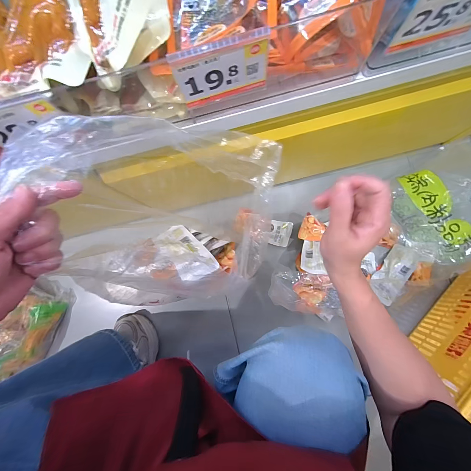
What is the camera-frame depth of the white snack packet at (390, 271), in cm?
58.5
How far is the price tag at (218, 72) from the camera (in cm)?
22.3
